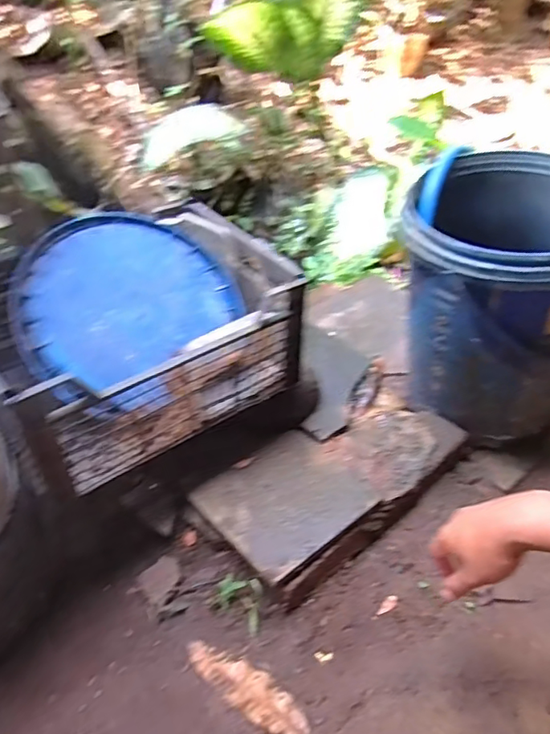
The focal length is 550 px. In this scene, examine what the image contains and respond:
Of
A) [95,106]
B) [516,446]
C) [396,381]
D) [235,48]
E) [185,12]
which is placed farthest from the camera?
[95,106]

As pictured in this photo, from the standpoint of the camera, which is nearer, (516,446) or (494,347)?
(494,347)

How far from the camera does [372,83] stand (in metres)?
2.595

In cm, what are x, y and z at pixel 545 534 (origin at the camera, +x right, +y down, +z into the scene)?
(21.1, 13.1, 40.6)

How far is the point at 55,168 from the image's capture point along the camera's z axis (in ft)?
8.091

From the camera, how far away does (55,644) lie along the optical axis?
72.7 cm

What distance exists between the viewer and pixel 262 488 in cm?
79.0

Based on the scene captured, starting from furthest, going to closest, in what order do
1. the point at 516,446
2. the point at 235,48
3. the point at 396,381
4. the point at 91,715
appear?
the point at 235,48 → the point at 396,381 → the point at 516,446 → the point at 91,715

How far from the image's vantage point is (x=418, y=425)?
87.2 centimetres

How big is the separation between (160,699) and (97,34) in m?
2.639

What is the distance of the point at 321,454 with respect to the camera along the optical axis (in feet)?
2.773

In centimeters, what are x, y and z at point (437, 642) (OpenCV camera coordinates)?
(21.4, 36.4, 68.8)

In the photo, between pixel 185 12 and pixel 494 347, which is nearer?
pixel 494 347

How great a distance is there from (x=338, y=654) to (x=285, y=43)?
1.766 meters

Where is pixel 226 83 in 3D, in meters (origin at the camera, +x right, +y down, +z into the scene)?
(-0.178, -1.080, 2.268)

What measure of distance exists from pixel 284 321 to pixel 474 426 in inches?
13.85

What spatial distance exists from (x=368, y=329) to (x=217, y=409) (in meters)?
0.515

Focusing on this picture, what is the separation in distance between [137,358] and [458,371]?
0.461m

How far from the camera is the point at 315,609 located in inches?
28.06

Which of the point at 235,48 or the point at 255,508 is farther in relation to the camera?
the point at 235,48

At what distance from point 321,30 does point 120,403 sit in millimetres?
1595

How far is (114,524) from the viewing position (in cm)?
78.9

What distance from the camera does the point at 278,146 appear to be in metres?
2.019
